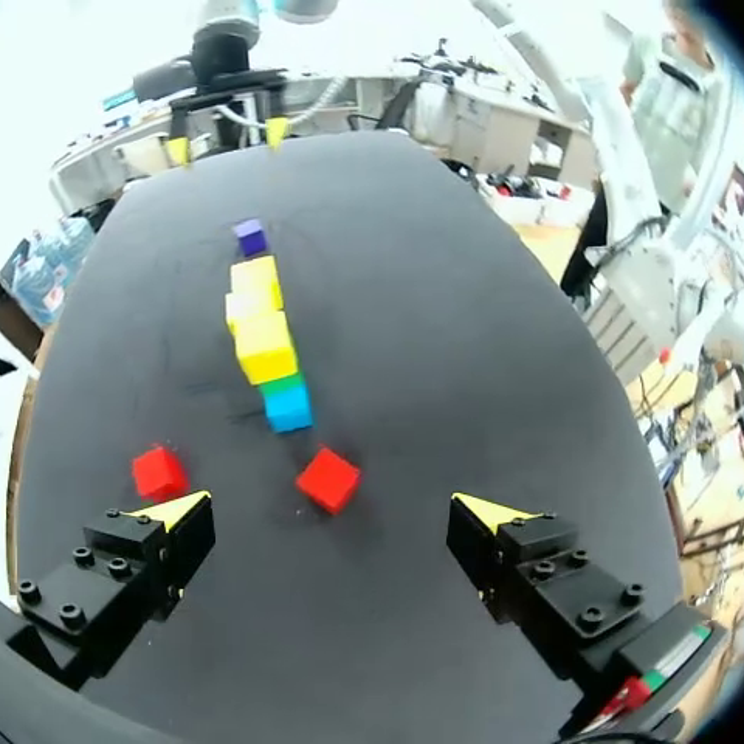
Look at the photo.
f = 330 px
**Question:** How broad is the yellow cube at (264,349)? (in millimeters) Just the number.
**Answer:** 32

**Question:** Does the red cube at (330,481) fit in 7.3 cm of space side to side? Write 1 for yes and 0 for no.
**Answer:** 1

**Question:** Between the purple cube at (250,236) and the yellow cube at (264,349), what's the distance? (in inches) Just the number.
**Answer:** 9.2

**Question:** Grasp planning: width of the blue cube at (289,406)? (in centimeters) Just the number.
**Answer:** 3.1

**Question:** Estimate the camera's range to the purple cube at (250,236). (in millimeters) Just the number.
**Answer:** 353

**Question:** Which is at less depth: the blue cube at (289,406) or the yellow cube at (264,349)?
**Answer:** yellow cube

